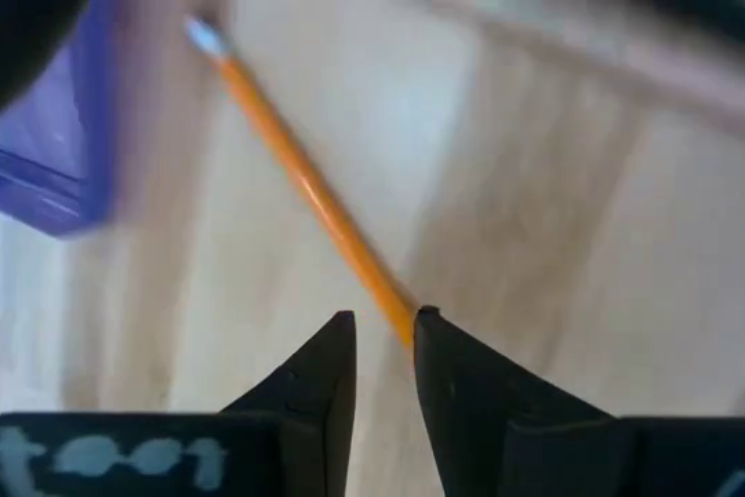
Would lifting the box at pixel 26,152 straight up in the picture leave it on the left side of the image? yes
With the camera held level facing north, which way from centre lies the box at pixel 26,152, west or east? west
